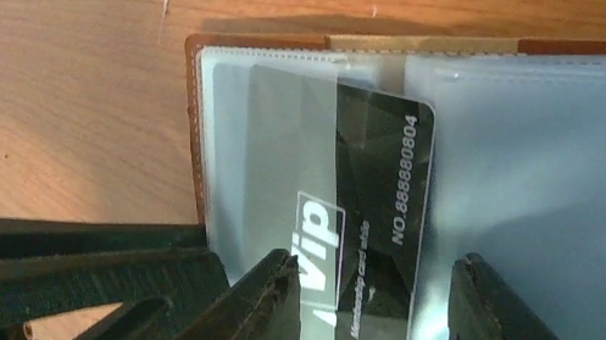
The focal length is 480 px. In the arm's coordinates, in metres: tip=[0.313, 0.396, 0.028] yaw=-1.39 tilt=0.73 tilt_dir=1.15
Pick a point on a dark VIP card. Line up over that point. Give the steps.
Dark VIP card: at (338, 154)
Where the gripper would land: (392, 266)
Gap right in the image ≈ -0.013 m
Gap up in the image ≈ 0.022 m
Image right, in the arm's axes = (cos(yaw), sin(yaw)) = (cos(-1.39), sin(-1.39)) = (0.180, -0.984)
Image up, in the arm's axes = (-sin(yaw), cos(yaw)) = (0.984, 0.180)
Move = gap right · image right + gap up · image up = -0.013 · (0.180, -0.984) + 0.022 · (0.984, 0.180) = (0.019, 0.017) m
Goal = tip + move = (0.313, 0.396) + (0.019, 0.017) = (0.332, 0.413) m
Length of the move = √(0.019² + 0.017²) = 0.025 m
Lined up before moving (within 0.02 m)? 0.025 ≥ 0.02, so no
